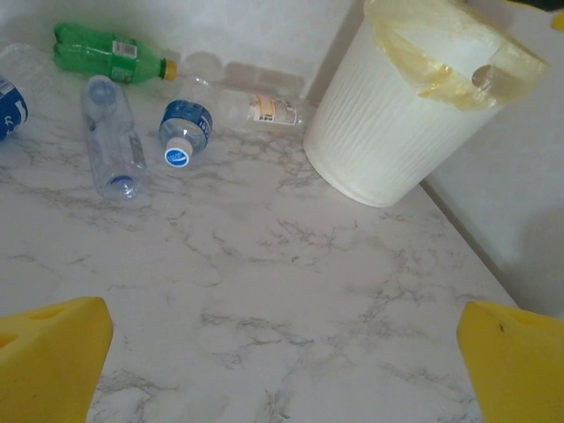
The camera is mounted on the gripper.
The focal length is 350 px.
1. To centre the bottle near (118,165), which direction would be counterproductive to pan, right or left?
right
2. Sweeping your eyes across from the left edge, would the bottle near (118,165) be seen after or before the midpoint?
before
